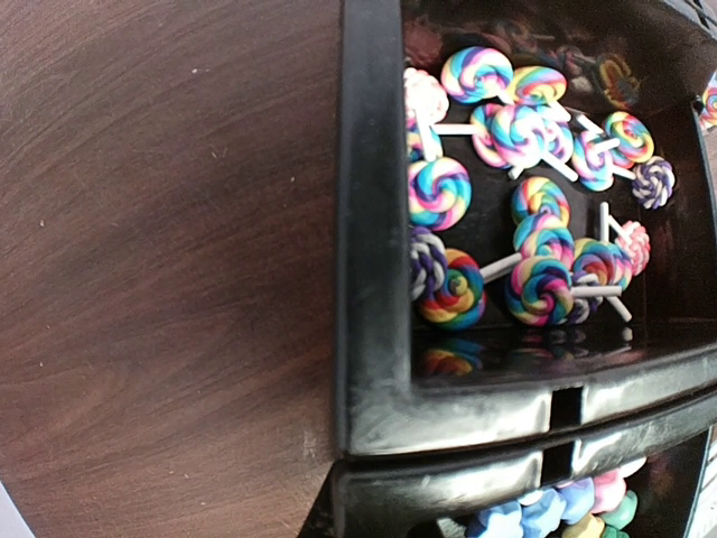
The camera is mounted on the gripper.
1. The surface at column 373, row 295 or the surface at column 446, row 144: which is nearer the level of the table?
surface at column 446, row 144
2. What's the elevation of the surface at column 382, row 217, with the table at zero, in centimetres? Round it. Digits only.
14
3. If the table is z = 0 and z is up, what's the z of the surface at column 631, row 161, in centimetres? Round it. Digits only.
6
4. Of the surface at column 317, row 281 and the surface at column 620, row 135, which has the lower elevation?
surface at column 317, row 281
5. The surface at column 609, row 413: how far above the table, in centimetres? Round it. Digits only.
14
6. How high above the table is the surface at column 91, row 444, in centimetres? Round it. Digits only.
0
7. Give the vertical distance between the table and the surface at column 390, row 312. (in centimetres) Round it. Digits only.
14
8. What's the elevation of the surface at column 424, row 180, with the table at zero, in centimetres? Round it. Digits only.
7
